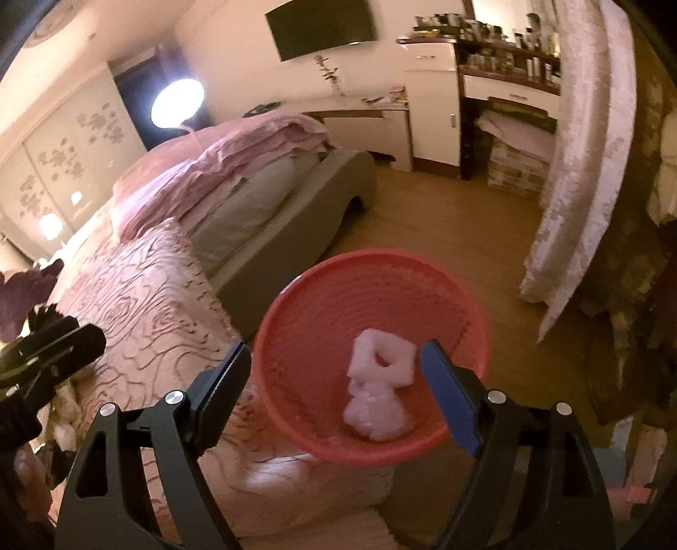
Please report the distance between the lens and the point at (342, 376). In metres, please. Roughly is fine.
Somewhere near 0.33m.
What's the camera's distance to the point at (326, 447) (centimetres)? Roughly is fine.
The point at (326, 447) sits about 16cm away.
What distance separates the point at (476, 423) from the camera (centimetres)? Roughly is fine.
Maybe 6cm.
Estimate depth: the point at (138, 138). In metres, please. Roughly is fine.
It's 2.34m away.
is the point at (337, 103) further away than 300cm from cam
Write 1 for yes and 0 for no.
0
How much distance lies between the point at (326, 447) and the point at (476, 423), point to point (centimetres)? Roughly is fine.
Somewhere around 13cm.
